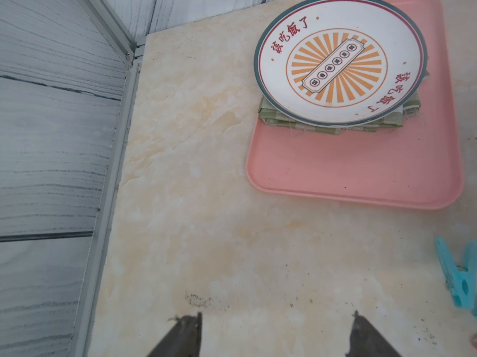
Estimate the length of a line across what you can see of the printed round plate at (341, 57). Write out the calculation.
True size ≈ 19.2 cm
Opposite edges: (254, 67), (426, 53)
Size in pixels = sqrt((426 - 254)^2 + (67 - 53)^2) = 173 px
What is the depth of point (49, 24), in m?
0.34
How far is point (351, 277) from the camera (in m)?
0.21
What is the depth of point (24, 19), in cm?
30.5
